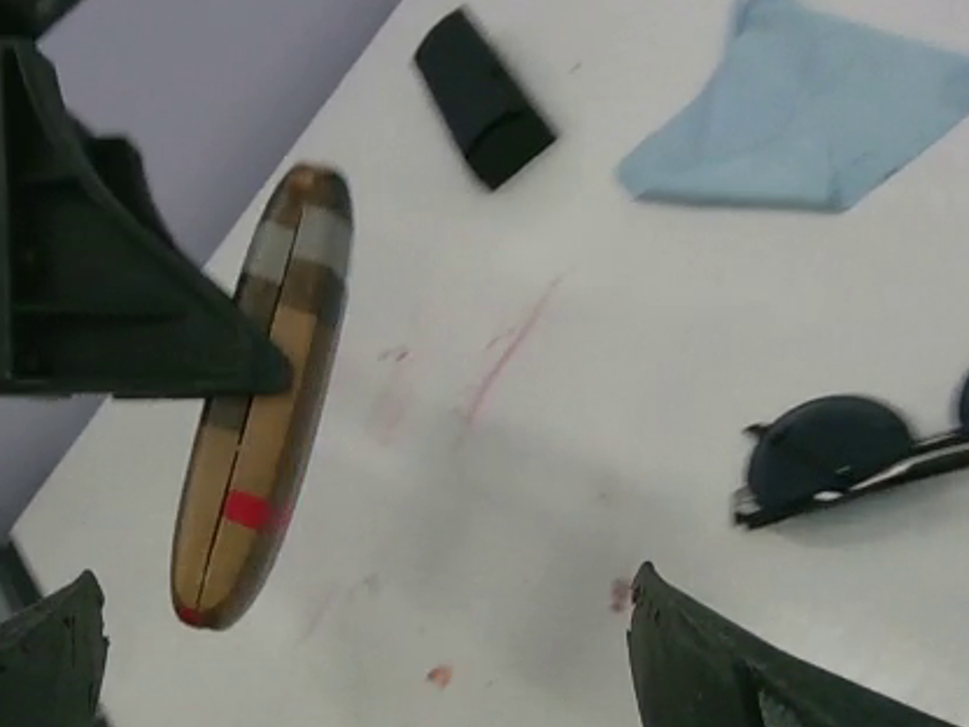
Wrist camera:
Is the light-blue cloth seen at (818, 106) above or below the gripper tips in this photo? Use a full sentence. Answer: In the photo, the light-blue cloth seen at (818, 106) is above the gripper tips.
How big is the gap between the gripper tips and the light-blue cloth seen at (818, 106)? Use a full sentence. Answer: The light-blue cloth seen at (818, 106) sits 39.1 centimetres from the gripper's fingertips.
